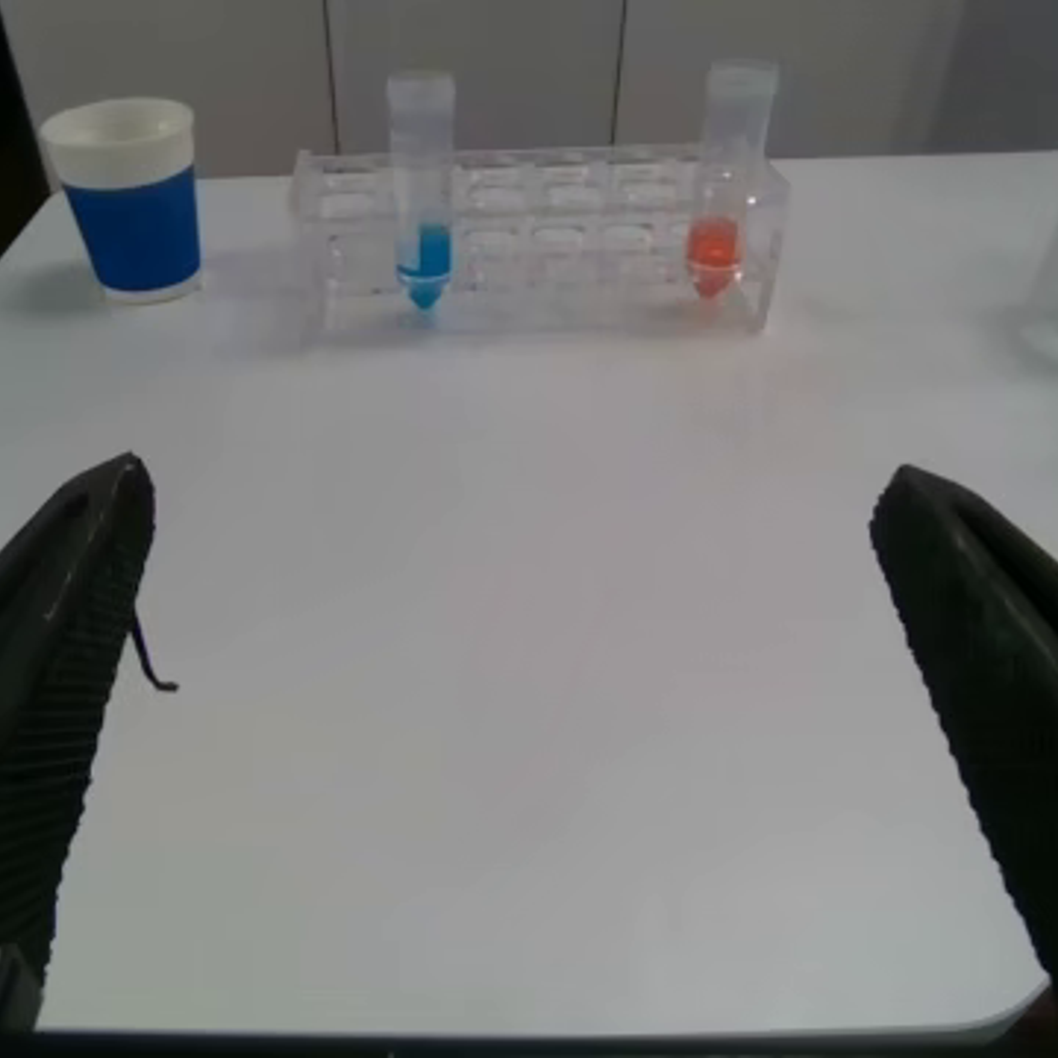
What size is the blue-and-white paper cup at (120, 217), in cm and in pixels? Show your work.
True size ≈ 10.7 cm
Opposite edges: (114, 102), (125, 301)
Size in the image = √((125 − 114)² + (301 − 102)²) = 199 px
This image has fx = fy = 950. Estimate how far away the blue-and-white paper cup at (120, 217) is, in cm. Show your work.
Depth = focal length × true size ÷ size in the image = 950 × 10.7 ÷ 199 = 51.1 cm
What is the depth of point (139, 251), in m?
0.505
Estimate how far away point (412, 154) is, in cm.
44.4
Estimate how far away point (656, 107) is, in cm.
131.3
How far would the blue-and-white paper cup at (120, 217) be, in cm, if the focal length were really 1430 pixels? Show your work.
Depth = focal length × true size ÷ size in the image = 1430 × 10.7 ÷ 199 = 76.9 cm
